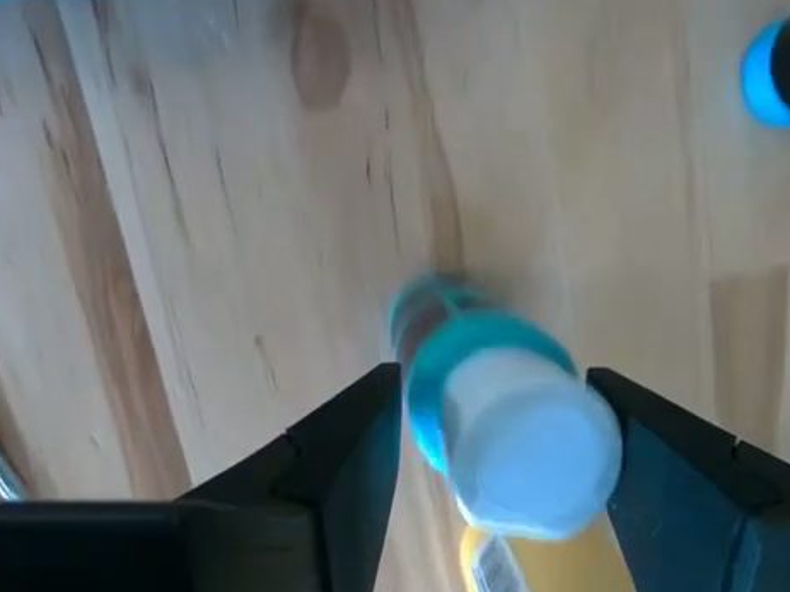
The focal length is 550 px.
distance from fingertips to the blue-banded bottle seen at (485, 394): 2.5 cm
